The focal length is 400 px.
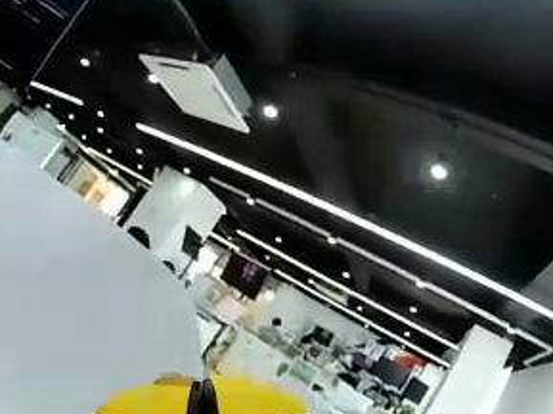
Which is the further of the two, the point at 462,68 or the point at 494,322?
the point at 494,322

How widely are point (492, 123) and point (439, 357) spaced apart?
386.2 centimetres

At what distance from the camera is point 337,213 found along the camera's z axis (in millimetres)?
4648

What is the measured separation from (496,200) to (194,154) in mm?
3526

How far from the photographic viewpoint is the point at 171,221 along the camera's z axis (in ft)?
15.728

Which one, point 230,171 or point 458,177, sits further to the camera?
point 230,171

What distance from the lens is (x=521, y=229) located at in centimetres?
320.4

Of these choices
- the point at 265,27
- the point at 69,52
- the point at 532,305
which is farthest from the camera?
the point at 69,52

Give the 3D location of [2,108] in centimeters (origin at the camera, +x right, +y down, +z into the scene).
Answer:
(-352.6, -130.4, 427.9)

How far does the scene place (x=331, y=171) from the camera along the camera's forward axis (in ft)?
14.159

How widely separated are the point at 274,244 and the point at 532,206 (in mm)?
3265

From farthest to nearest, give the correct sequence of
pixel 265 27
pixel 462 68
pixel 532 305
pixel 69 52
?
pixel 69 52
pixel 532 305
pixel 265 27
pixel 462 68

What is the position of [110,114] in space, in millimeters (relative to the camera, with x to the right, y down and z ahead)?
(-2094, -1193, 4731)

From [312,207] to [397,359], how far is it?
2449 mm

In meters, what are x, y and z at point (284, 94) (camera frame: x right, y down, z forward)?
(0.088, -1.011, 3.579)

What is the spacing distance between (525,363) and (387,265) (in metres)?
2.800

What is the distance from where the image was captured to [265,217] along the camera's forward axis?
206.24 inches

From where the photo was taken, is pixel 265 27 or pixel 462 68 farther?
pixel 265 27

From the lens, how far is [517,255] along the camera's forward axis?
140.37 inches

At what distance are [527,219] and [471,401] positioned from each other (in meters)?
3.143

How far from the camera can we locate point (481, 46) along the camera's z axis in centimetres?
210.0

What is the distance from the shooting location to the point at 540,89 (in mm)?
2058

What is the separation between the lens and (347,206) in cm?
476.9
